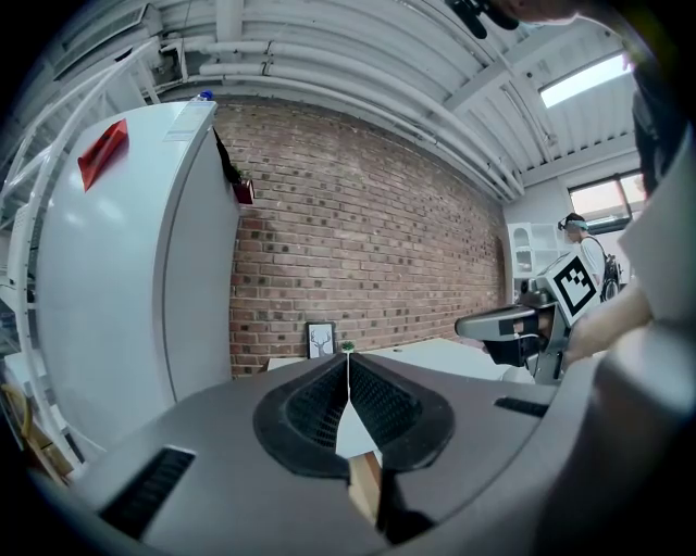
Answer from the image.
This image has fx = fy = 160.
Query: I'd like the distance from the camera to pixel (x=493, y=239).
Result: The photo places pixel (x=493, y=239) at a depth of 68.5 inches.
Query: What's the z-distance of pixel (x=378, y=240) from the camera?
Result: The distance between the camera and pixel (x=378, y=240) comes out to 40.8 inches.
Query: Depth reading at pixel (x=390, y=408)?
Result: The z-distance from the camera to pixel (x=390, y=408) is 2.6 inches.
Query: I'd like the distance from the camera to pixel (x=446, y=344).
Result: The distance between the lens and pixel (x=446, y=344) is 40.0 inches.
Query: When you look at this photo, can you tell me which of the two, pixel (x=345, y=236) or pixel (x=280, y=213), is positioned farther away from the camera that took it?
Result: Of pixel (x=345, y=236) and pixel (x=280, y=213), the more remote from the camera is pixel (x=345, y=236).
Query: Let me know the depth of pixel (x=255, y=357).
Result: The distance between the lens and pixel (x=255, y=357) is 28.8 inches.
